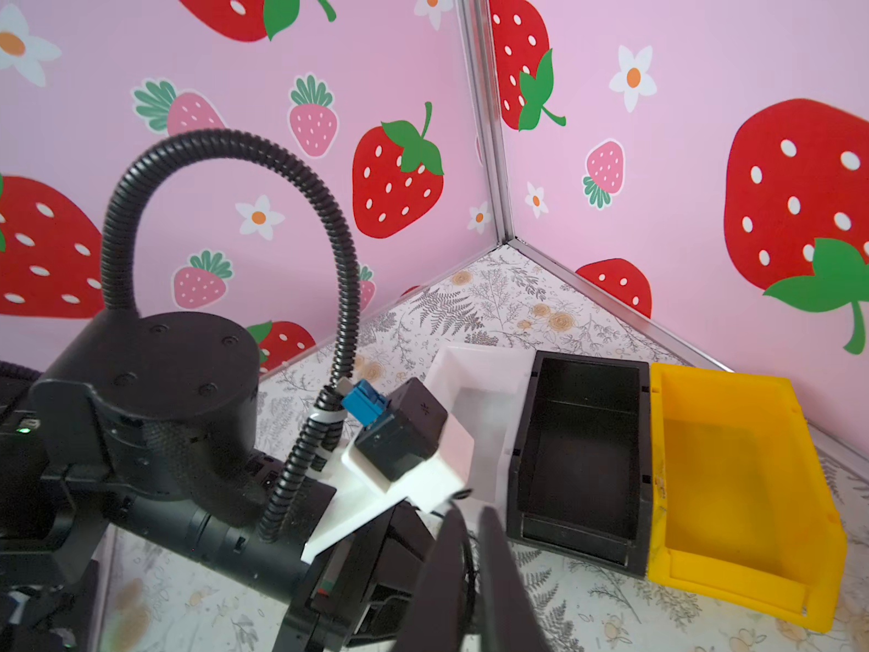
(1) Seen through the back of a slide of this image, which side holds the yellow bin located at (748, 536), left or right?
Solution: left
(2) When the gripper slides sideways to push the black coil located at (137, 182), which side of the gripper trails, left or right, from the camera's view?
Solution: right
